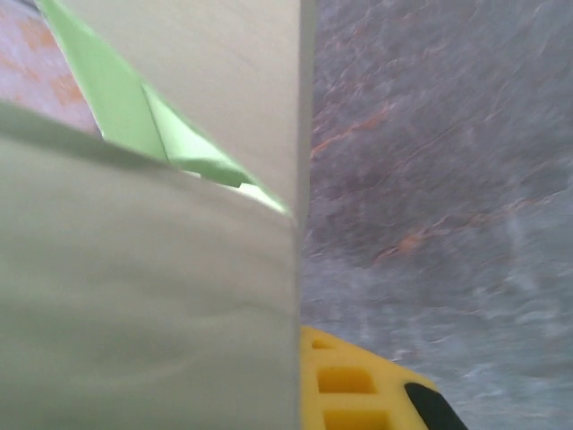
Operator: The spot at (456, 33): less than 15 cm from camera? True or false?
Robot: False
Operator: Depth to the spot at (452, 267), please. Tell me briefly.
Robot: 22 cm.
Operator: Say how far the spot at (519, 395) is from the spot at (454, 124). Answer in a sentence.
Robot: It's about 17 cm.
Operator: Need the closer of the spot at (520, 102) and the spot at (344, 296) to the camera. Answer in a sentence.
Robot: Pretty sure it's the spot at (520, 102).
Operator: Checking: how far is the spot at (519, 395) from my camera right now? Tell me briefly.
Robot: Somewhere near 19 cm.
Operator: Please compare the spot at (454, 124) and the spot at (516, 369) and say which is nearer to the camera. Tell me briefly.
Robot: The spot at (516, 369).
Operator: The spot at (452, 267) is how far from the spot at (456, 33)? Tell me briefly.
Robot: Estimated: 17 cm.
